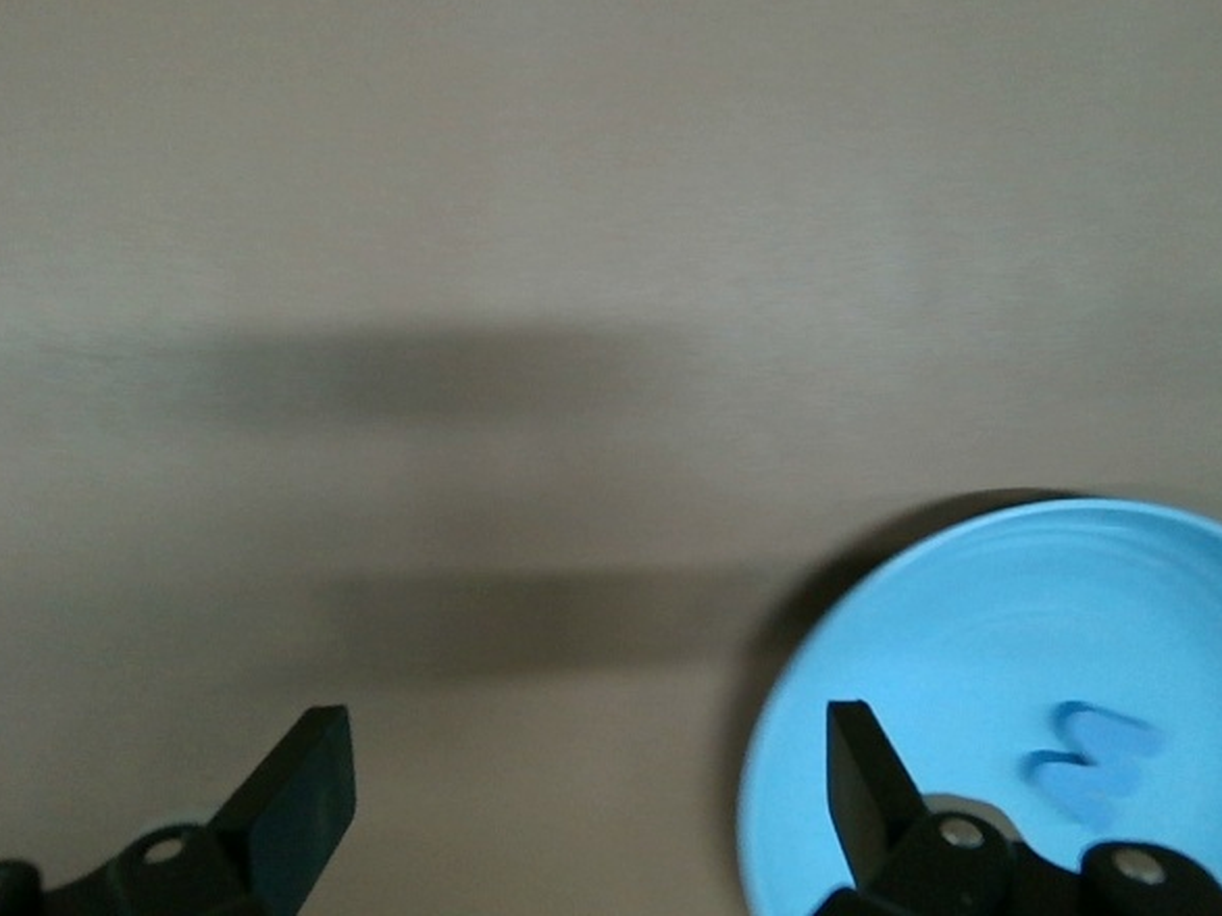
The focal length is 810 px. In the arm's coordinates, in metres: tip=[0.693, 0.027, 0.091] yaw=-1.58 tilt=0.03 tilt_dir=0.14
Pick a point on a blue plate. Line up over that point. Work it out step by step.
Blue plate: at (973, 690)
Spot straight below the gripper: (608, 581)
Gap right in the picture ~ 0.117 m
Gap up in the picture ~ -0.037 m
Picture right, in the arm's axes = (cos(yaw), sin(yaw)) = (cos(-1.58), sin(-1.58)) = (-0.009, -1.000)
Picture up, in the arm's axes = (-sin(yaw), cos(yaw)) = (1.000, -0.009)
Move = gap right * picture right + gap up * picture up = 0.117 * (-0.009, -1.000) + (-0.037) * (1.000, -0.009) = (-0.038, -0.117) m
Goal = tip + move = (0.693, 0.027) + (-0.038, -0.117) = (0.655, -0.090) m
Length of the move = sqrt((-0.038)**2 + (-0.117)**2) = 0.123 m
Lined up before moving (within 0.02 m)? 0.123 >= 0.02, so no
